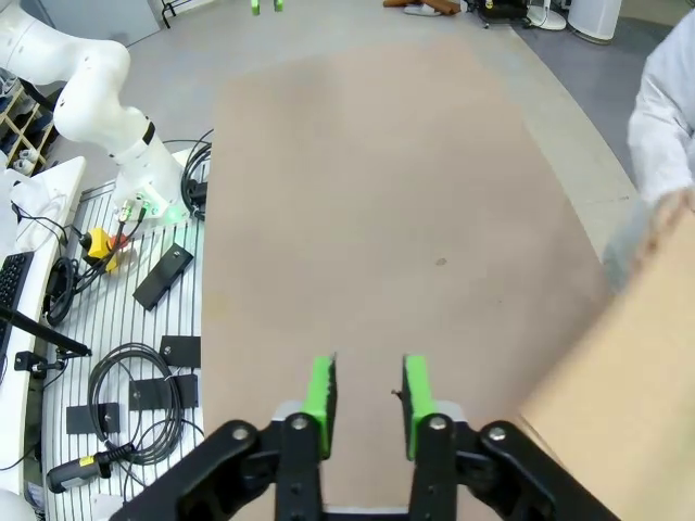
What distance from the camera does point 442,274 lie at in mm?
508

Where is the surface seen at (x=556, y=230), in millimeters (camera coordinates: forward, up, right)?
(490, 58, 306)

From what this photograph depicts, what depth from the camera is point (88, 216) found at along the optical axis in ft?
2.987

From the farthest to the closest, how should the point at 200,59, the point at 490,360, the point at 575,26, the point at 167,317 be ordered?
the point at 200,59, the point at 575,26, the point at 167,317, the point at 490,360

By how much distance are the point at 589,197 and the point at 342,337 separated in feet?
4.573

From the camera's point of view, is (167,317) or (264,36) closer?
(167,317)

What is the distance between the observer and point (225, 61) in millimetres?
2260

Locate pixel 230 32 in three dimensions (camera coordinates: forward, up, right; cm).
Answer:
(245.6, 176.7, -77.7)

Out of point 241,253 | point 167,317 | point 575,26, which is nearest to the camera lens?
point 241,253

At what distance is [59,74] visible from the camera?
0.514 meters

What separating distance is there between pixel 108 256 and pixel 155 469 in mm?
460

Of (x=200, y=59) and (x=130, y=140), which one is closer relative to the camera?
(x=130, y=140)

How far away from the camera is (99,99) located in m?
0.536

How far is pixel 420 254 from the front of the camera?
0.527 m

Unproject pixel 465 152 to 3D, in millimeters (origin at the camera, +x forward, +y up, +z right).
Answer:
(580, 189, 203)

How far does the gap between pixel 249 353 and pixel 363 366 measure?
160mm

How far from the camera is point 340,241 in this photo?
0.567 meters

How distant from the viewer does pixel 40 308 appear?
0.723m

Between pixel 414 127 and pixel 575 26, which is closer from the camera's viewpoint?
pixel 414 127

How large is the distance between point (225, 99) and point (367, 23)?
6.081 ft

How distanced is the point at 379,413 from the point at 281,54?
230.0 cm

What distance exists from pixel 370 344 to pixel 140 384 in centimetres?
47.2

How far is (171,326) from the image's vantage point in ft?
2.389
